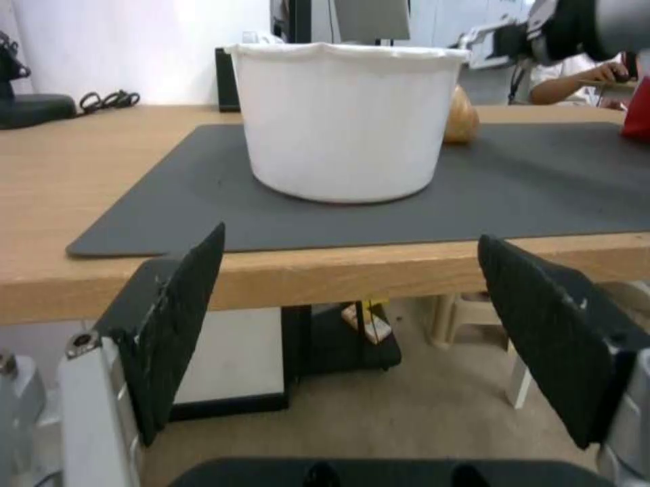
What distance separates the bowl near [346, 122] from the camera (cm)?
25.3 cm
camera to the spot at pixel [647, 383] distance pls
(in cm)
6.8 cm
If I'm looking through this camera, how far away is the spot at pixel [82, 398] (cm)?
6.7 cm
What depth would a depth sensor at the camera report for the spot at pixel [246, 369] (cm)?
105.9 cm
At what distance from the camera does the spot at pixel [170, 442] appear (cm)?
102.3 cm
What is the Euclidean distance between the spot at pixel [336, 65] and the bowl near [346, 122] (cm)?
3.3 cm
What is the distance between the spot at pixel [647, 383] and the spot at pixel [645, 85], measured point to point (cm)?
66.4 cm
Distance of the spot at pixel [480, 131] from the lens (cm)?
57.9 cm
